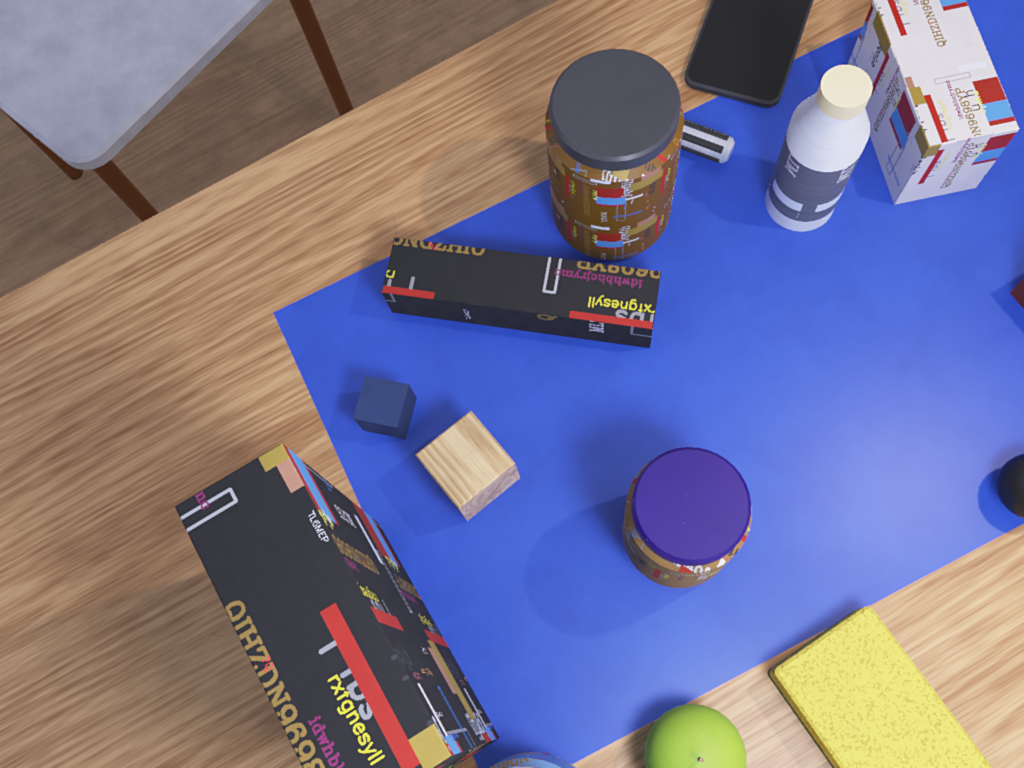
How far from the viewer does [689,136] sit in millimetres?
717

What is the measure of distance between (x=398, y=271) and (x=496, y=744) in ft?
1.054

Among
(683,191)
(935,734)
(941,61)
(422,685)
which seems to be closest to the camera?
(422,685)

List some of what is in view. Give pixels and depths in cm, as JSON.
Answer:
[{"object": "bottle", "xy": [820, 150], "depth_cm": 61.2}, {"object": "jar", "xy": [613, 152], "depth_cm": 58.5}]

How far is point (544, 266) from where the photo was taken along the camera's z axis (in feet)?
2.209

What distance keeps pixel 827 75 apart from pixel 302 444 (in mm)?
421

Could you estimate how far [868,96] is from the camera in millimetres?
579

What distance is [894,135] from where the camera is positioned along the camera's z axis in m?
0.684

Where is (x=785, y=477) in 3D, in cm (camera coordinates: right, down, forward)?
(18.4, 6.3, 65.4)

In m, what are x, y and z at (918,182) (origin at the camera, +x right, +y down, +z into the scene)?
(0.284, -0.141, 0.681)

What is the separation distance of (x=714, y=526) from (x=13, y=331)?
0.540 metres

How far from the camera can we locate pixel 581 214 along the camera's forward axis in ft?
2.144

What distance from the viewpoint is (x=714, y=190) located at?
0.724 metres

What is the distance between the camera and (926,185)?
688mm

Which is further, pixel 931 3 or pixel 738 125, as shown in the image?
pixel 738 125

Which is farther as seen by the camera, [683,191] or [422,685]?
[683,191]

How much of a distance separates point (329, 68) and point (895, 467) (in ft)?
4.022

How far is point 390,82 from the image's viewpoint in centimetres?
183.4
